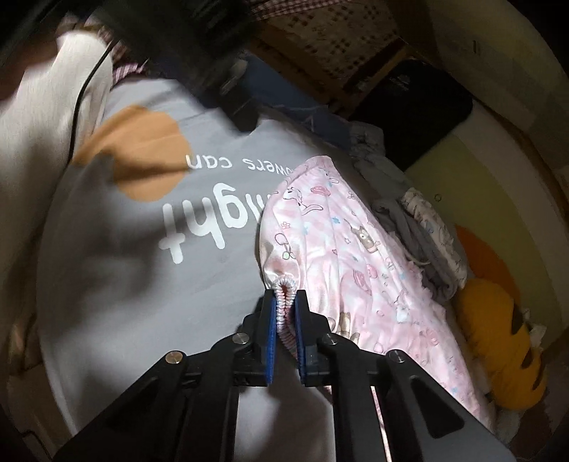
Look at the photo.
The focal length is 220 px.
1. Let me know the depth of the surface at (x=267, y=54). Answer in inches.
25.0 inches
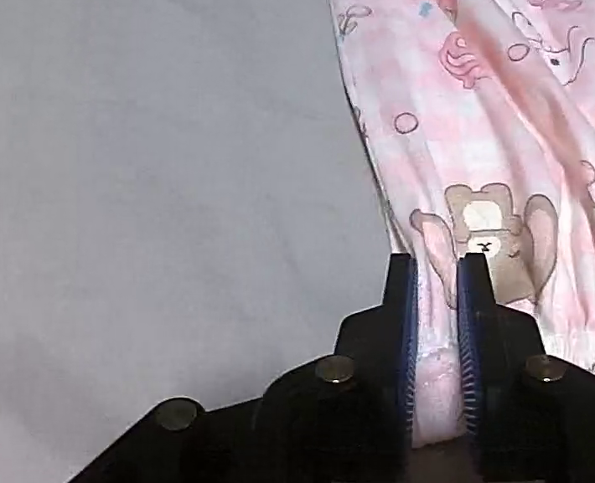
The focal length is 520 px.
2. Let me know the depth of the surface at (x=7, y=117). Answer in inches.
6.4 inches
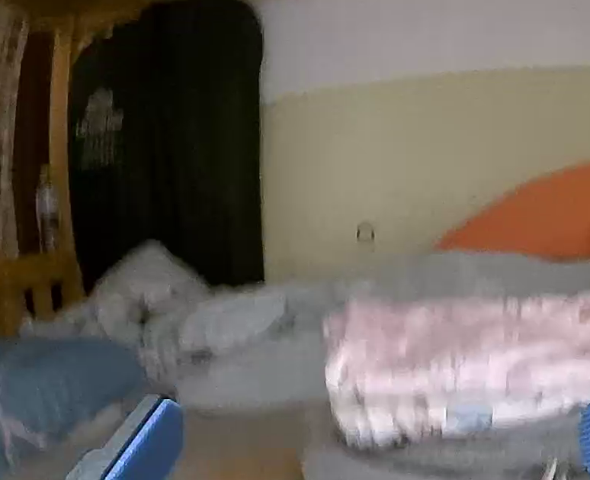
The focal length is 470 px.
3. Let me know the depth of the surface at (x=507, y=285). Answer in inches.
26.9 inches
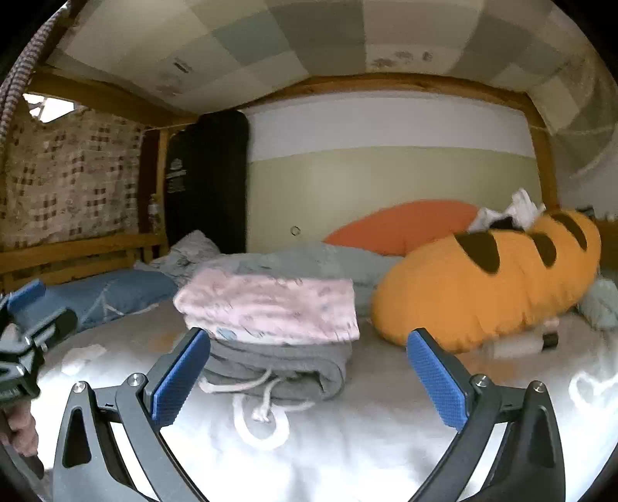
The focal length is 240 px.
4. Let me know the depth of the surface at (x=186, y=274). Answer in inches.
33.8 inches
